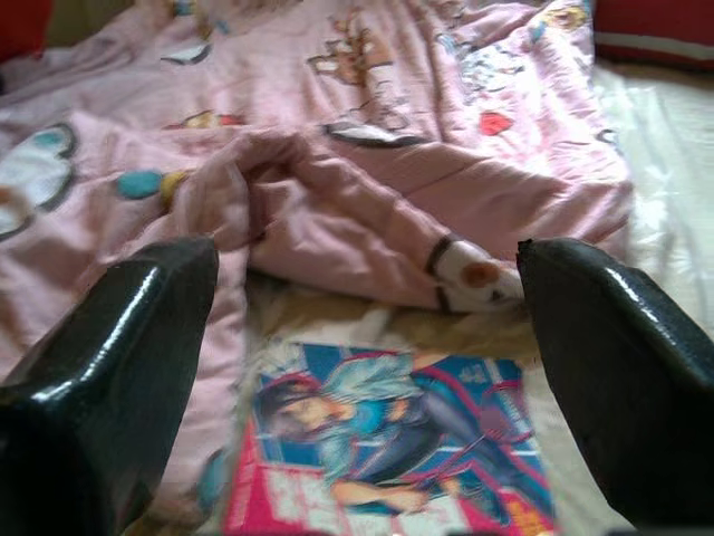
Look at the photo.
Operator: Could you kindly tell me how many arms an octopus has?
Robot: An octopus has eight arms.
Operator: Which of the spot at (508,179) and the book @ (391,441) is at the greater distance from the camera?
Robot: spot at (508,179)
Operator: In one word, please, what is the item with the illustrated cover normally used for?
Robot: Reading
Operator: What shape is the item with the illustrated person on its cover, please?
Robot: Roughly rectangular
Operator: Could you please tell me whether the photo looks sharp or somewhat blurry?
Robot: The photo looks somewhat blurry.
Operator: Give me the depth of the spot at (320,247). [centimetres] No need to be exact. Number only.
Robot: 38
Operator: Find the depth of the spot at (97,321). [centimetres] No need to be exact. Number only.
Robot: 6
